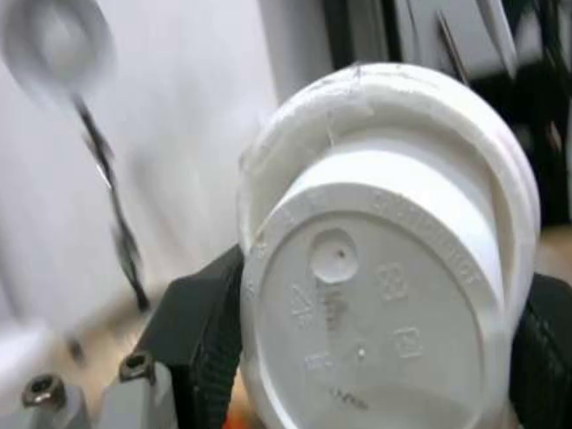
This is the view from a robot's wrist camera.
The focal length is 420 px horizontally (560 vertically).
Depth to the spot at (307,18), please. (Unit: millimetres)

About 866 millimetres from the camera.

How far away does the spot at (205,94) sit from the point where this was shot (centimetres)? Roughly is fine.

It's roughly 84 centimetres from the lens.

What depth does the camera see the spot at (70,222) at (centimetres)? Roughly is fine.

Looks like 108 centimetres.

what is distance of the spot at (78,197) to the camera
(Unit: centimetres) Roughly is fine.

Somewhere near 107 centimetres.

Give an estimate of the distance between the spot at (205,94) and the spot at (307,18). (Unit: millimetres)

My estimate is 232 millimetres.

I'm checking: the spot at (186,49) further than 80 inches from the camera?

no

